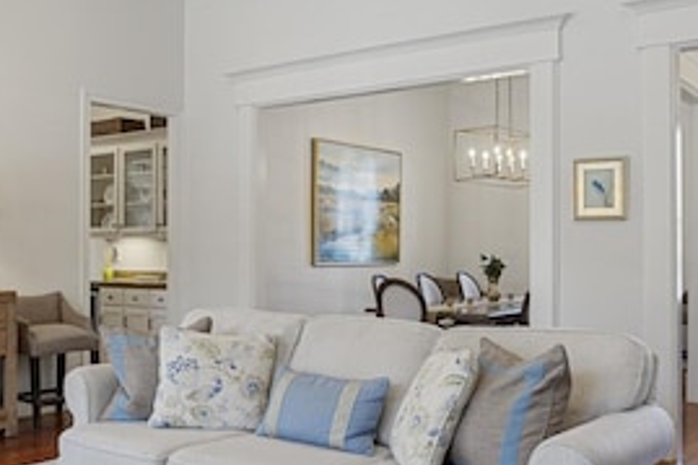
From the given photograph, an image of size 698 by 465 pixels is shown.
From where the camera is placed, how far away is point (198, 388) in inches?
127

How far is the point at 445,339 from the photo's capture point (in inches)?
122

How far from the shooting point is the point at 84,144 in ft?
19.6

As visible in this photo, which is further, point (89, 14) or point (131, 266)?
point (131, 266)

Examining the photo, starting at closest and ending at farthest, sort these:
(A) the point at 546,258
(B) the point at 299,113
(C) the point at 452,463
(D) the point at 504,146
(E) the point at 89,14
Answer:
(C) the point at 452,463
(A) the point at 546,258
(E) the point at 89,14
(B) the point at 299,113
(D) the point at 504,146

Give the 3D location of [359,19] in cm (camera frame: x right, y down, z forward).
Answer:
(6, -138, 578)

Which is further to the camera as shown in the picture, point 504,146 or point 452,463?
point 504,146

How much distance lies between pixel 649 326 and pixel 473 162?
177 inches

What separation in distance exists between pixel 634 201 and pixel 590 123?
0.51 meters

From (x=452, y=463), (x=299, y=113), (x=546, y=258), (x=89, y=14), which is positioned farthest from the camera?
(x=299, y=113)

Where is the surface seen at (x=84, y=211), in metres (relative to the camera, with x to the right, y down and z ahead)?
(-1.84, -0.14, 5.93)

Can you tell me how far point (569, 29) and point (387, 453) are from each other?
9.78 feet

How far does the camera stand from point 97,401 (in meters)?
3.42

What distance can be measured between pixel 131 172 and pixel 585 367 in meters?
6.48

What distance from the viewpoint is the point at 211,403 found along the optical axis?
127 inches

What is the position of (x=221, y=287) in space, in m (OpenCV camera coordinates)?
(-0.97, 0.42, 6.50)

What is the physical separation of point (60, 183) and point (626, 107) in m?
3.62

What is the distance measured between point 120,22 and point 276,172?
1717 mm

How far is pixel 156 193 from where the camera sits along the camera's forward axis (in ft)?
27.0

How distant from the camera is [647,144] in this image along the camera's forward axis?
468cm

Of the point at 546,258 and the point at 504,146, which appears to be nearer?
the point at 546,258

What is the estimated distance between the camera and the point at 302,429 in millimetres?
3017

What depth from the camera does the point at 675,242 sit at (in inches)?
182
